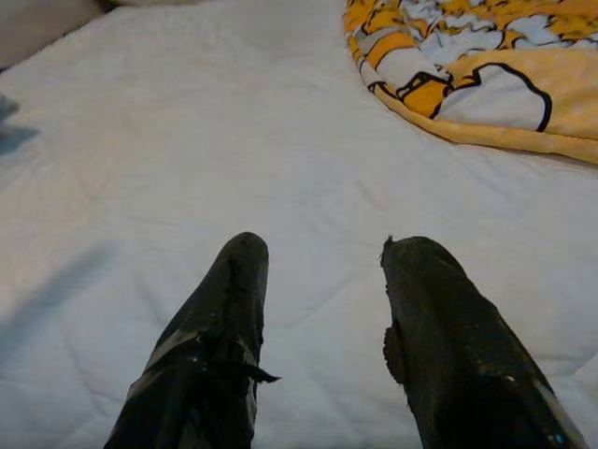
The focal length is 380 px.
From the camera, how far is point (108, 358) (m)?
Looks like 0.275 m.
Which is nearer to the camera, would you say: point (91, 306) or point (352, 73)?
point (91, 306)
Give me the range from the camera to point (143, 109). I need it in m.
Around 0.550 m.
